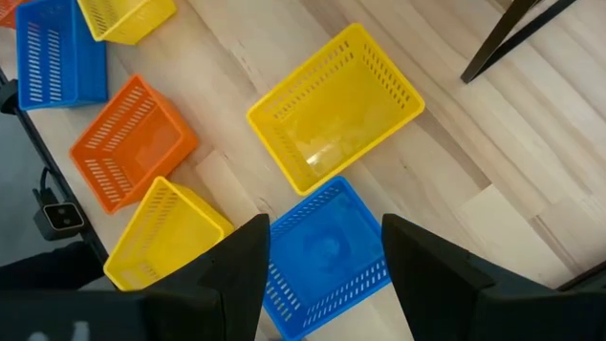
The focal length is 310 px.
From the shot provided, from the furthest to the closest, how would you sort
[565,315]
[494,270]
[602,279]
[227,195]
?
[227,195]
[602,279]
[494,270]
[565,315]

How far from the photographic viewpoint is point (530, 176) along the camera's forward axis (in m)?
0.321

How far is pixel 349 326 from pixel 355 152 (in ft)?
0.677

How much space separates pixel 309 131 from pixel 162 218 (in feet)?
0.778

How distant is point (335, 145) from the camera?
0.374 meters

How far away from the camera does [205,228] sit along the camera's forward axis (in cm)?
41.7

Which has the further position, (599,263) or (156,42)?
(156,42)

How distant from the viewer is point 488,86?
1.088ft

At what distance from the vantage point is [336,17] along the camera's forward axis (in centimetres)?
37.6

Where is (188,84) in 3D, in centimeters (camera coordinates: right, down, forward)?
(-15.9, -12.0, 43.1)

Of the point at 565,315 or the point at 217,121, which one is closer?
the point at 565,315

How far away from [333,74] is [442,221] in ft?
0.679

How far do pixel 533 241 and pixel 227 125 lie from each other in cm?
37.5

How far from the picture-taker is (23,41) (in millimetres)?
449

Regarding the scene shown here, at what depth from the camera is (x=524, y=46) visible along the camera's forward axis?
0.323 m

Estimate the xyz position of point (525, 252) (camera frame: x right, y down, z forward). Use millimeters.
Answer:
(231, 85, 321)

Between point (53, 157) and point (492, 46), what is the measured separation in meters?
0.620

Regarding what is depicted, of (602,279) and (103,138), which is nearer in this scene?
(602,279)

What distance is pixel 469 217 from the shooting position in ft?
1.099

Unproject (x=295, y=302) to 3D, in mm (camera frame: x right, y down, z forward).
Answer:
(-9, 159, 372)

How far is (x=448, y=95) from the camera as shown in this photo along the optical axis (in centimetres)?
34.2

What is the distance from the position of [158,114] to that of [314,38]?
244 mm

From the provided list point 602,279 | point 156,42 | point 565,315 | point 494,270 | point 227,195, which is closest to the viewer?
point 565,315
